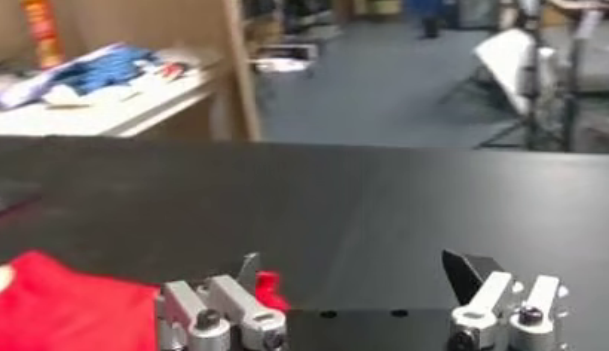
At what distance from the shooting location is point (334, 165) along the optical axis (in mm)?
584

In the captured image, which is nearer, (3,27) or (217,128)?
(217,128)

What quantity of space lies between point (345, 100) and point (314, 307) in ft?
10.999

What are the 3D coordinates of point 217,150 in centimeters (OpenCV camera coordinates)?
(-11.7, -3.4, 67.5)

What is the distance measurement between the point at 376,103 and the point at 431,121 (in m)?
0.560

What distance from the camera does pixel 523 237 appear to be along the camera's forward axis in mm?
409

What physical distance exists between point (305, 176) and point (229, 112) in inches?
32.02

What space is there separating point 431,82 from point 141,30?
278.8 centimetres

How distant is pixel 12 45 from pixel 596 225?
1937mm

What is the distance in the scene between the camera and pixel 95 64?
1.043 metres

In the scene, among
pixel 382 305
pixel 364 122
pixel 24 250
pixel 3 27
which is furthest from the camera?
pixel 364 122

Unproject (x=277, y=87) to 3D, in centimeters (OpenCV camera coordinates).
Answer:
(-23.1, -76.4, 420.9)

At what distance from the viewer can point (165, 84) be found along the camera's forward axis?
3.592 feet

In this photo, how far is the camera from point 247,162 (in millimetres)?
624

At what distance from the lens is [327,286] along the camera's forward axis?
0.386m

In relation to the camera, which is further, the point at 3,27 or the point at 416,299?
the point at 3,27

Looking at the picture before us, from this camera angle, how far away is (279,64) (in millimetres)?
4676

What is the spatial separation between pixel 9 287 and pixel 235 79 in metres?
0.977

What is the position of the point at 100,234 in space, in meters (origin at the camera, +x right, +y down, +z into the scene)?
(-0.203, 0.058, 0.503)

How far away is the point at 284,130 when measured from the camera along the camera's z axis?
3197mm

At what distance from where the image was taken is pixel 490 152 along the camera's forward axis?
1.859 ft

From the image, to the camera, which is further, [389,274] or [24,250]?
[24,250]

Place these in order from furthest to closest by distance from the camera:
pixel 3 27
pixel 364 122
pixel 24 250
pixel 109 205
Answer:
pixel 364 122 → pixel 3 27 → pixel 109 205 → pixel 24 250
